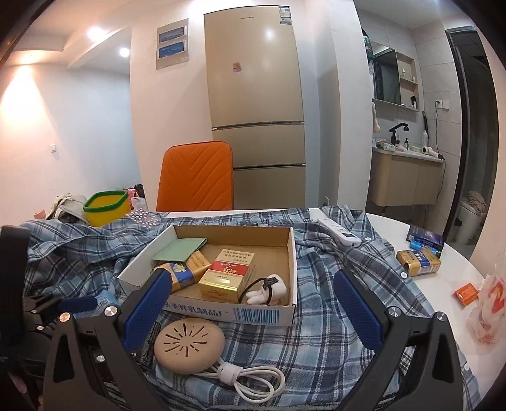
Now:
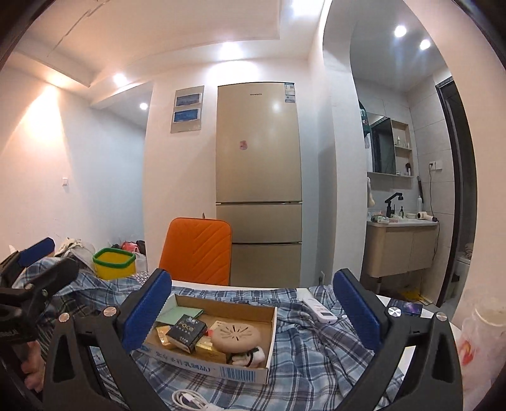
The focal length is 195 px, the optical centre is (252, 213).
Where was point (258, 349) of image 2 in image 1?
[278, 280]
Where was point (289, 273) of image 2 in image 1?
[294, 198]
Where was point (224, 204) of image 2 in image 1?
[221, 128]
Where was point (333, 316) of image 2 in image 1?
[357, 238]
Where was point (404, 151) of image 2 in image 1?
[409, 84]
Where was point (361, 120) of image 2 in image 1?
[364, 46]
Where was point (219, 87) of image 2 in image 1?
[205, 15]
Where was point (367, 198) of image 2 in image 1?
[372, 123]
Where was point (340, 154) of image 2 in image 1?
[343, 76]
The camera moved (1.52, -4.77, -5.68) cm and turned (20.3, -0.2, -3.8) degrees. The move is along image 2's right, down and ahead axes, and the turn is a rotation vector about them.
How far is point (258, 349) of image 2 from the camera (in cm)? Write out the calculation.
Match in image 1: (278, 280)
Lens distortion: too large to triangulate
Estimated depth: about 24.0 cm
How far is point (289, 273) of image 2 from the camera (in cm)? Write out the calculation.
Match in image 1: (294, 198)
Lens distortion: small
Without the rotation = (294, 198) rotated by (-20.3, 0.2, 3.8) degrees = (295, 272)
Disparity in x = 295 - 289 = 6 px, too small to triangulate
Estimated depth: about 116.4 cm
